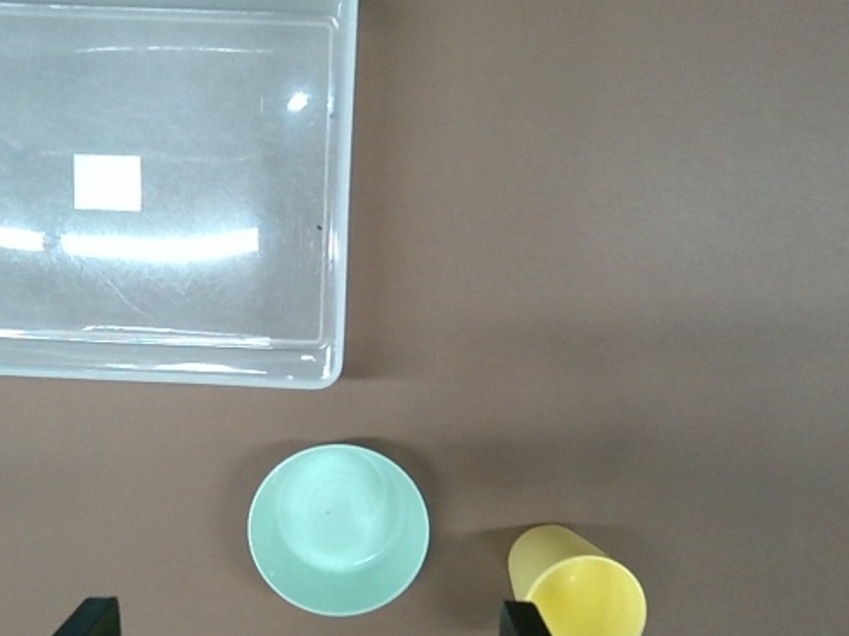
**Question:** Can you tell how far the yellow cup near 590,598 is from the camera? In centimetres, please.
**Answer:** 45.5

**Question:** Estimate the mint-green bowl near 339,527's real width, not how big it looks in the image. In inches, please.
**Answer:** 4.7

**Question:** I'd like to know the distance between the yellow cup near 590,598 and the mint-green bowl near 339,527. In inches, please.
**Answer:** 7.1

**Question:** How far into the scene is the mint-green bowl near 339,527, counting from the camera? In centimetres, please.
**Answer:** 48.4

